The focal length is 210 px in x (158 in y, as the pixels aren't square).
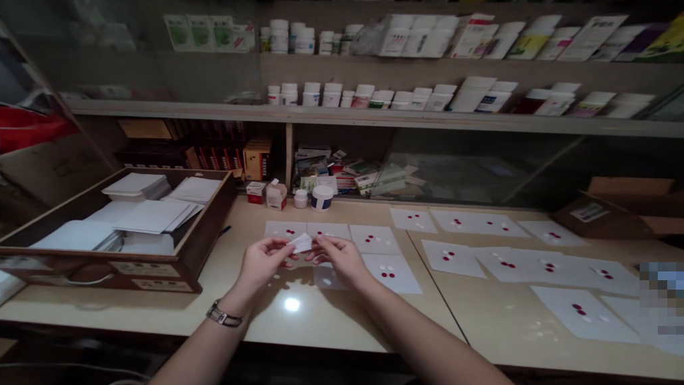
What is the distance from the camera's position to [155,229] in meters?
0.327

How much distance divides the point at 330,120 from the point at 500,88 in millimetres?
324

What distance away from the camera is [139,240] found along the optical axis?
0.332m

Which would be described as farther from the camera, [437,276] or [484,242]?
[484,242]

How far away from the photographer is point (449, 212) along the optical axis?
2.238 feet

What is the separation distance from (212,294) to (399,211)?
0.513 meters

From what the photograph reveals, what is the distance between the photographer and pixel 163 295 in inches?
12.11

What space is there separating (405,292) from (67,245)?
61.3 cm

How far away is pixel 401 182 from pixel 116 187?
74.8cm

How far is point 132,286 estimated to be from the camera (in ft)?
0.960

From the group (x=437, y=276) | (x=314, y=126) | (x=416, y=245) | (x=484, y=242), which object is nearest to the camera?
(x=437, y=276)

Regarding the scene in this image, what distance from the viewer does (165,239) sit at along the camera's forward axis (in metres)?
0.332

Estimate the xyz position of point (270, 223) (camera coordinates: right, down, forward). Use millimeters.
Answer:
(-176, 104, 507)

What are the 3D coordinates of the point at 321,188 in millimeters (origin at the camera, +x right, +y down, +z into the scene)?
(-54, -14, 542)

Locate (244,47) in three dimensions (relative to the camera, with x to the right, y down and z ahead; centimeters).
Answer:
(-19.2, -38.8, 38.9)

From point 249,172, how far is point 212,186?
176 mm

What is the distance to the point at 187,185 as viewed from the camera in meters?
0.463

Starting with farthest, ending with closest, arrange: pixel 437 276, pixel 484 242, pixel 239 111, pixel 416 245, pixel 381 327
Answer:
1. pixel 484 242
2. pixel 416 245
3. pixel 437 276
4. pixel 239 111
5. pixel 381 327

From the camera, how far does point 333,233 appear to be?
0.519 meters

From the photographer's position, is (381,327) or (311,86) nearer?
(381,327)

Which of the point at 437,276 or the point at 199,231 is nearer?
the point at 199,231

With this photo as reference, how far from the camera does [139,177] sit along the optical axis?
43.3 centimetres

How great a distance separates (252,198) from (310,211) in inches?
6.62
